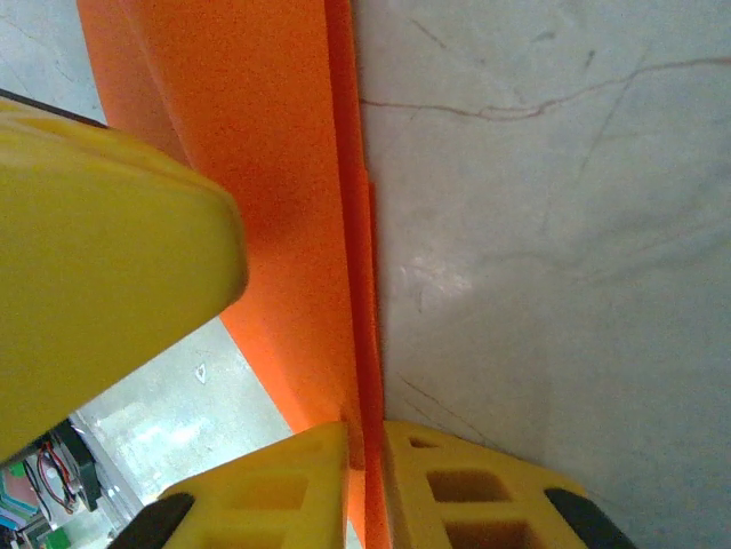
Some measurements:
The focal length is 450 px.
Need depth of the point at [693, 311] from the camera. From the viewpoint of this photo, the point at [693, 311] is 50 millimeters away.
Order the point at [271, 231] and the point at [35, 248] by distance to the camera: which is closest? Between the point at [271, 231] and the point at [35, 248], the lens is nearest to the point at [35, 248].
Taking depth into account, what's the distance between the point at [416, 405] and the point at [271, 231]? The 3D distance between the point at [416, 405] and the point at [271, 231] comes to 43 millimeters.
